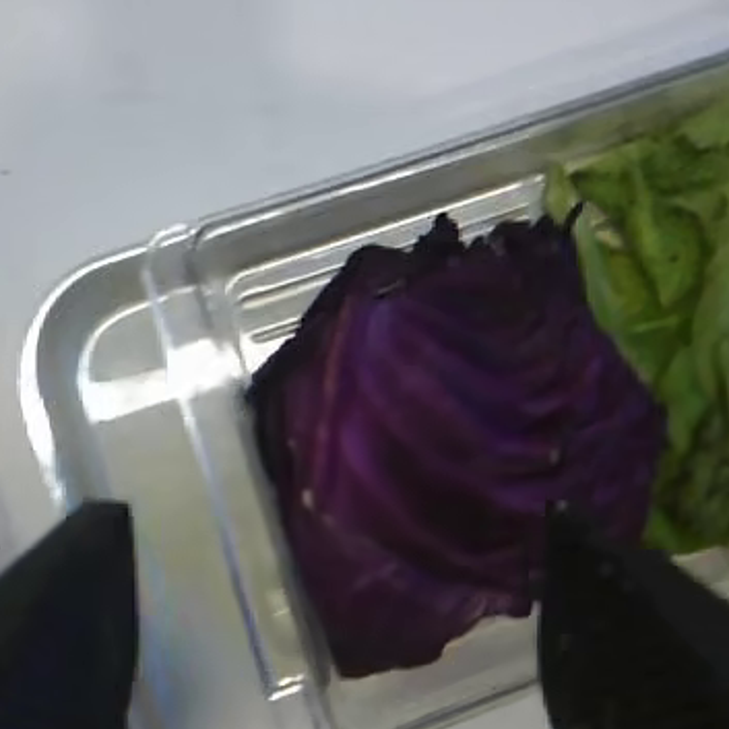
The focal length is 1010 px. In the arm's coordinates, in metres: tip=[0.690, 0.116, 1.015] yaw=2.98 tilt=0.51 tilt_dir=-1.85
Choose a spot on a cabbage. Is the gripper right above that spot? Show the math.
Cabbage: pixel (465, 438)
Going straight down, the gripper lands at: (296, 519)
Error right in the image ~ 0.042 m
Error up in the image ~ 0.020 m
Image right, in the arm's axes = (cos(yaw), sin(yaw)) = (cos(2.98), sin(2.98)) = (-0.987, 0.161)
Image up, in the arm's axes = (-sin(yaw), cos(yaw)) = (-0.161, -0.987)
Move = error right * image right + error up * image up = 0.042 * (-0.987, 0.161) + 0.020 * (-0.161, -0.987) = (-0.045, -0.013) m
Goal = tip + move = (0.690, 0.116) + (-0.045, -0.013) = (0.645, 0.103) m
Length of the move = sqrt((-0.045)**2 + (-0.013)**2) = 0.047 m
Lined up (within 0.02 m)? 0.047 >= 0.02, so no
